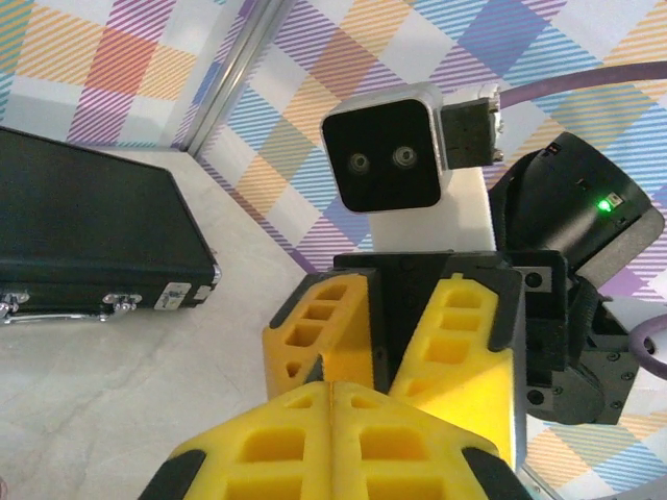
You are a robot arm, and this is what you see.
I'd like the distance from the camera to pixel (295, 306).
Approx. 5.5 inches.
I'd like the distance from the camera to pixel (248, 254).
Approx. 25.6 inches.
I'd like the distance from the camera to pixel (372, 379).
Approx. 5.9 inches.
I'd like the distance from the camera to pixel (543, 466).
Approx. 26.9 inches.
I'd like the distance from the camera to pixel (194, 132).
Approx. 31.4 inches.
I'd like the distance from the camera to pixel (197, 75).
Approx. 28.1 inches.
